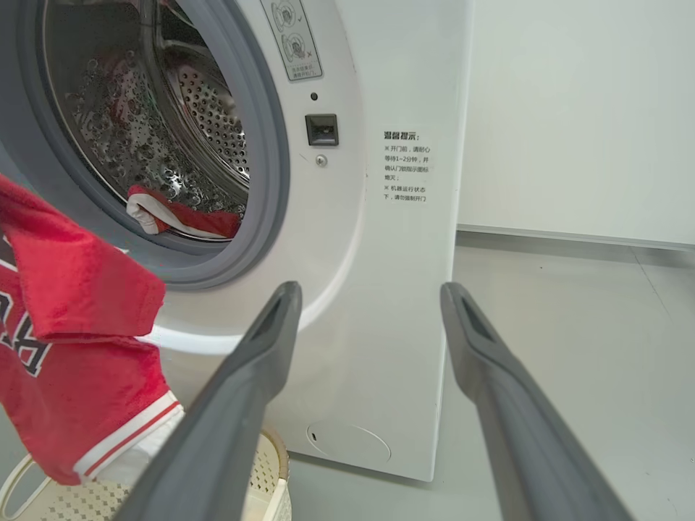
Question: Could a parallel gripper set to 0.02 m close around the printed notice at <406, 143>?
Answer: No

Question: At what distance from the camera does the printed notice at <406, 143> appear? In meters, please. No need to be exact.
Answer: Roughly 0.22 m

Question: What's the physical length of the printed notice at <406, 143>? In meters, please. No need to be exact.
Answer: Roughly 0.05 m

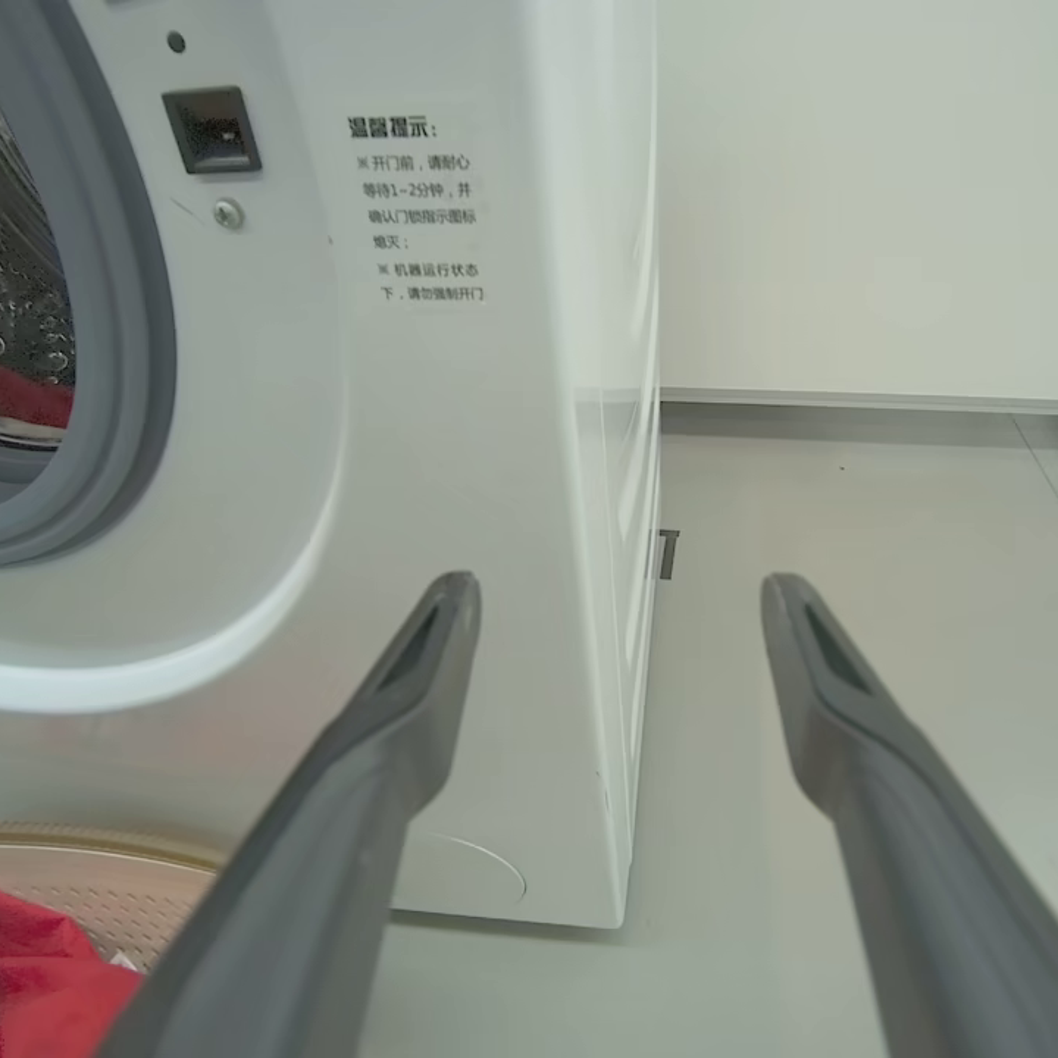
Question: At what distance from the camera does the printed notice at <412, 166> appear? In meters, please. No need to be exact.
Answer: Roughly 0.18 m

